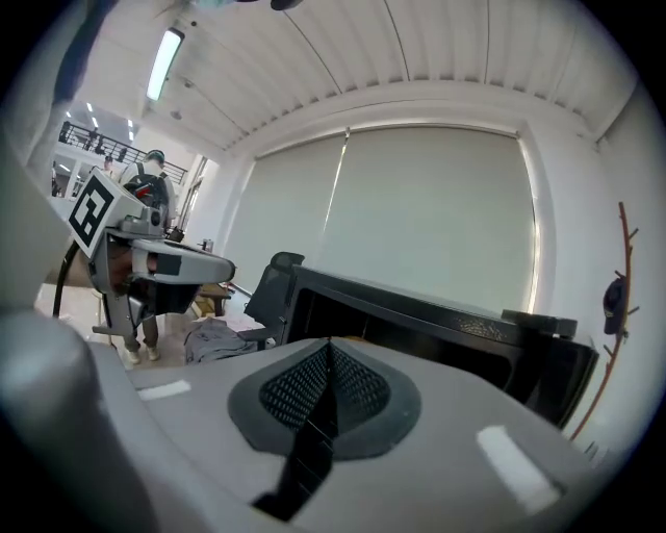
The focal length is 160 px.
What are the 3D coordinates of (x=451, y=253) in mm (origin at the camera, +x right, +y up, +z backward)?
(1634, 157, -1869)

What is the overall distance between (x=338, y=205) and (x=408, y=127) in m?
2.099

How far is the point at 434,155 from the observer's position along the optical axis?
203.3cm

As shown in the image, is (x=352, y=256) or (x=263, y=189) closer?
(x=352, y=256)

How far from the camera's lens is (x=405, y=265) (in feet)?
7.149

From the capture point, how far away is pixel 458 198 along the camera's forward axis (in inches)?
72.67

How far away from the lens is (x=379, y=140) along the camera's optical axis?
254.8 cm

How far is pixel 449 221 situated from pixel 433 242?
0.389m

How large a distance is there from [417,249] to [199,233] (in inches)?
291.29

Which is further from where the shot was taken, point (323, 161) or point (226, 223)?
point (226, 223)

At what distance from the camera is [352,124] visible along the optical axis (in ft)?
8.872

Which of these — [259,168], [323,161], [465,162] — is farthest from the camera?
[259,168]

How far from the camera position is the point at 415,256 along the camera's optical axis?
2.115m

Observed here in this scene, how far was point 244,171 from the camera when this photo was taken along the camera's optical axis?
14.780ft

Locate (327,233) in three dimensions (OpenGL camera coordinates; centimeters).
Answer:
(-9.4, 57.6, -286.7)

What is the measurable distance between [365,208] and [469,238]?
1.659 metres

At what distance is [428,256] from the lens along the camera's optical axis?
2028mm
